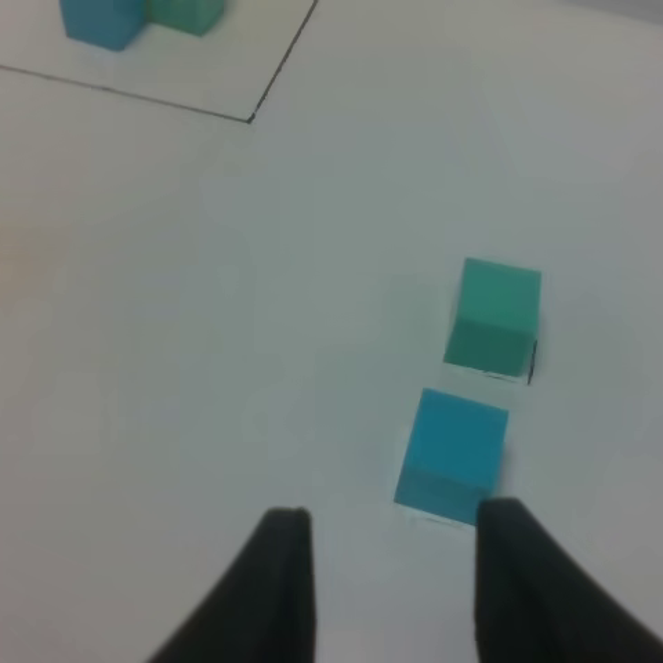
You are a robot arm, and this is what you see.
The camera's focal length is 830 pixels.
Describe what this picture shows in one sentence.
Two dark gripper jaws reach over a pale surface with a blue block and a green block on it, while another blue and green pair sits at the top left inside an area marked by thin black lines.
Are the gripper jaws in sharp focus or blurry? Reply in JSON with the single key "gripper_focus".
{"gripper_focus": "blurry"}
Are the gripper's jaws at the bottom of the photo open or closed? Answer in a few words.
Open, with a gap between them
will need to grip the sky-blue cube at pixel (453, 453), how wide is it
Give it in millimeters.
approximately 40 mm
